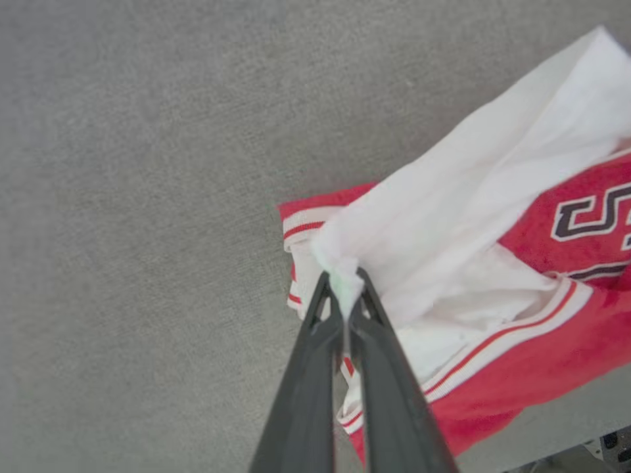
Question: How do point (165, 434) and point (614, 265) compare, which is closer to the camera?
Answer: Point (614, 265).

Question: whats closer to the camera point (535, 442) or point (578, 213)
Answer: Point (578, 213), by the look of it.

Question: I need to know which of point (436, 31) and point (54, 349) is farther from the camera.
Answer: Point (54, 349) lies farther out.

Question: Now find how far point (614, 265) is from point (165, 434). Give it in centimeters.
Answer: About 29.9 cm, straight-line.

